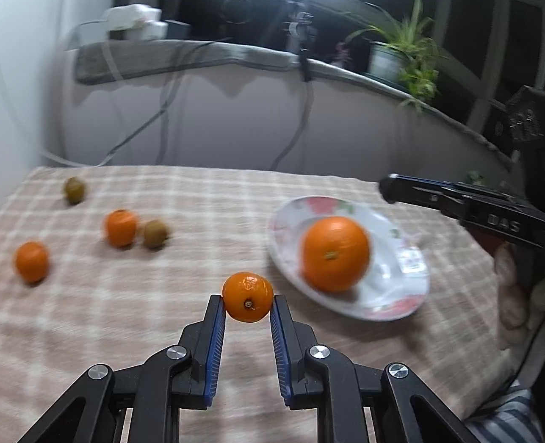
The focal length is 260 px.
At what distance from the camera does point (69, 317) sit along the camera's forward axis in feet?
0.483

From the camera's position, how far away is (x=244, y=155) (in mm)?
547

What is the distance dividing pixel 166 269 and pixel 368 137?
0.554 m

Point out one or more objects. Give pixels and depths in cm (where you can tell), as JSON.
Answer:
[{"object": "potted plant", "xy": [405, 56]}, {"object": "smaller mandarin", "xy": [31, 261], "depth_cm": 14.9}, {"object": "small mandarin", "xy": [247, 296], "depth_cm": 10.9}, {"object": "checked cloth", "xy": [126, 336], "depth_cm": 15.4}, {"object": "striped sleeve", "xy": [507, 433]}, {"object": "kiwi", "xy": [156, 234], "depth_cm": 22.6}]

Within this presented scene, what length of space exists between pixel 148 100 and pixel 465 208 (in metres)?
0.509

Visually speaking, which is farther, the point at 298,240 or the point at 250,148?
the point at 250,148

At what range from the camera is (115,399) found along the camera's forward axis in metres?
0.053

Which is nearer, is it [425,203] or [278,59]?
[425,203]

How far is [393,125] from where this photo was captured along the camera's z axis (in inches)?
22.65

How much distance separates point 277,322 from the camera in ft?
0.326

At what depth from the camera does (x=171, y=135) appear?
47.7cm

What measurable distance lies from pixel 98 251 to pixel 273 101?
423 mm

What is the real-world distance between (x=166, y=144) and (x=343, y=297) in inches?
17.57

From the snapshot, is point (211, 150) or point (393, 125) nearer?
point (211, 150)

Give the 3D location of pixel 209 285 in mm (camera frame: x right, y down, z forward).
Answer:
(-54, 55, 216)

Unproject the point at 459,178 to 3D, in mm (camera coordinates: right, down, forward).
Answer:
(675, -162, 749)

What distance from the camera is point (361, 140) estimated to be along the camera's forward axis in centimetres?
58.6

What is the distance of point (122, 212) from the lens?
8.71 inches
